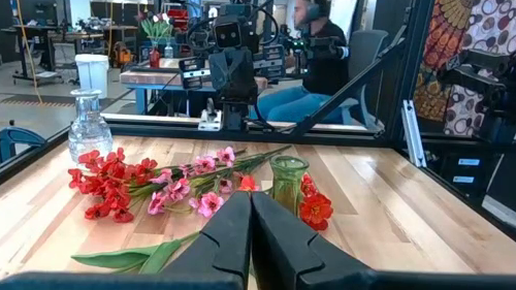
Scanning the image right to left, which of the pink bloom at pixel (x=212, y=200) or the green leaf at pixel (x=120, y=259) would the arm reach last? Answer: the green leaf
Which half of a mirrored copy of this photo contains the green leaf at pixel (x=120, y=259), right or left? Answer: right
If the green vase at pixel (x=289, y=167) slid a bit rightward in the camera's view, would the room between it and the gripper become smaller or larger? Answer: larger
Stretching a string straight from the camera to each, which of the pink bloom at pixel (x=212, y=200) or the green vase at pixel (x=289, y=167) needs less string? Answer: the green vase
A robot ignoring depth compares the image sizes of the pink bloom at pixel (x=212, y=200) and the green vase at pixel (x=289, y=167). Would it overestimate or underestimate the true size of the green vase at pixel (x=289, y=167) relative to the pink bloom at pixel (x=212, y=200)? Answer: overestimate
